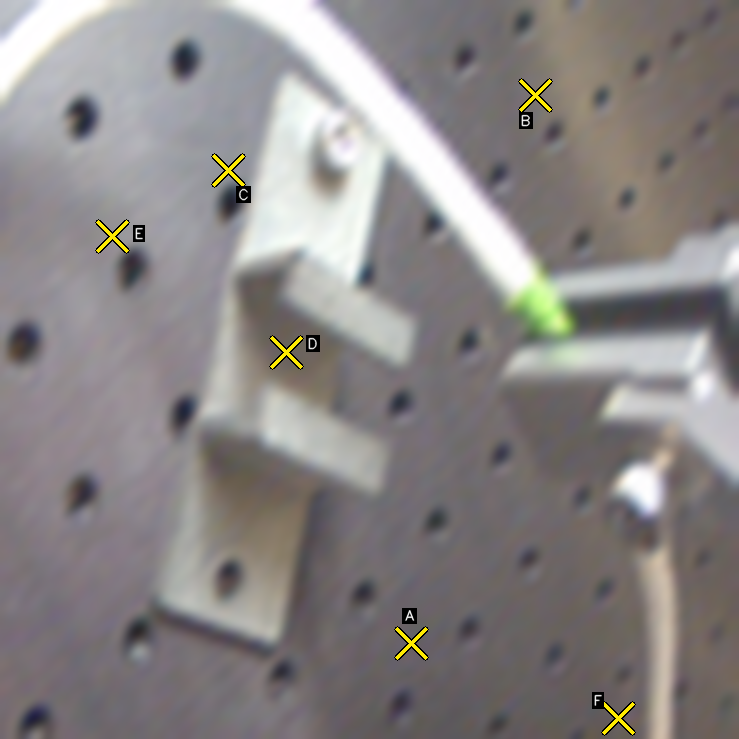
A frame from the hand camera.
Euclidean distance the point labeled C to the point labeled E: 2.7 centimeters
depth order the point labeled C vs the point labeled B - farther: The point labeled B
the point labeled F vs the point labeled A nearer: The point labeled A
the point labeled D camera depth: 18.0 centimeters
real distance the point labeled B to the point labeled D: 9.5 centimeters
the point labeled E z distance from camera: 16.0 centimeters
